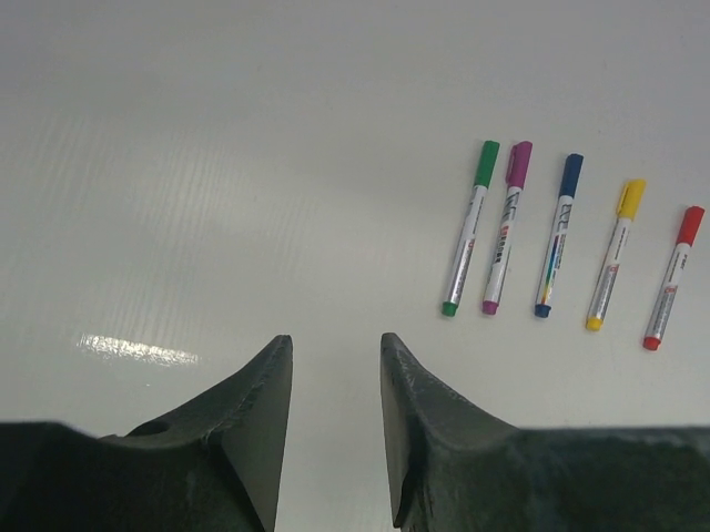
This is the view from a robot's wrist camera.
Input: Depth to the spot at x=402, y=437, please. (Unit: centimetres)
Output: 9.0
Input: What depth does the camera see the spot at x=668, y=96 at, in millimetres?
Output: 408
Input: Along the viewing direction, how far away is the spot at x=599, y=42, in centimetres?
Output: 39.9
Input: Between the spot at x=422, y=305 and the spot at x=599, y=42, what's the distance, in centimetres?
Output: 31.6
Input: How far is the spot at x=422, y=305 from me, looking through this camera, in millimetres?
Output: 295
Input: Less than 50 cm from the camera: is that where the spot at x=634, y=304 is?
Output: yep
